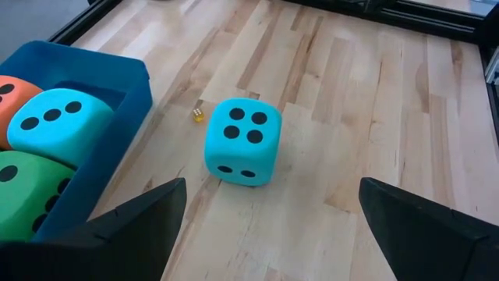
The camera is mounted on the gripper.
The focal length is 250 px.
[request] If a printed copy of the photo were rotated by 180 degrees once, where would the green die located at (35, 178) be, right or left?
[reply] Right.
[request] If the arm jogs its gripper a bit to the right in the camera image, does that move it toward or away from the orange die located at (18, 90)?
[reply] Away from.
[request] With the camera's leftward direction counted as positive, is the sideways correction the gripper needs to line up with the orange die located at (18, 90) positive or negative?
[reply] Positive.
